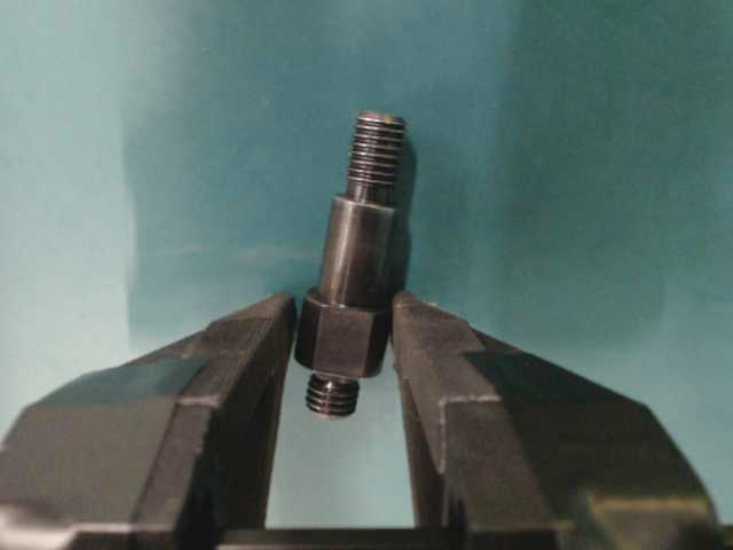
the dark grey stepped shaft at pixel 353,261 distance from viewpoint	15.9 centimetres
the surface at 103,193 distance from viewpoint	15.3 centimetres
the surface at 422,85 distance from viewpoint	15.1 centimetres
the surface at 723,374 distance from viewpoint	17.7 centimetres
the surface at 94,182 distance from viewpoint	15.2 centimetres
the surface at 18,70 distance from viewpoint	14.4 centimetres
